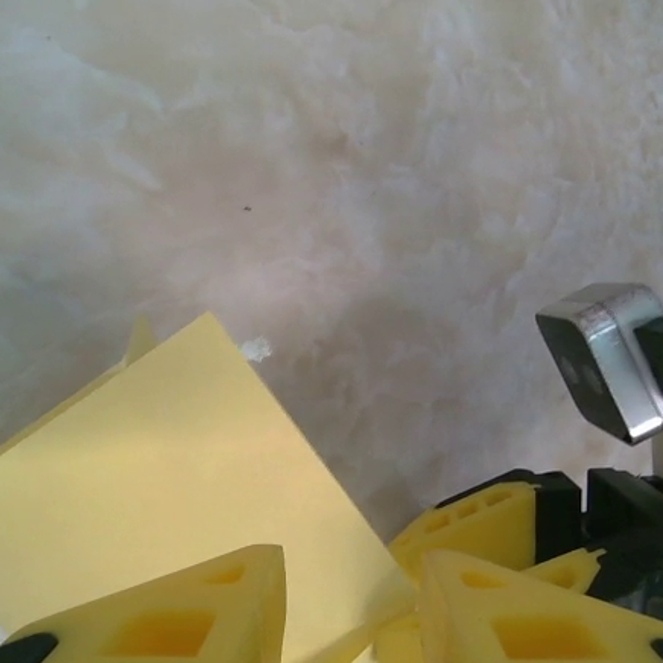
The paper at (178, 466) is located 0.060 meters from the end effector's fingertips.
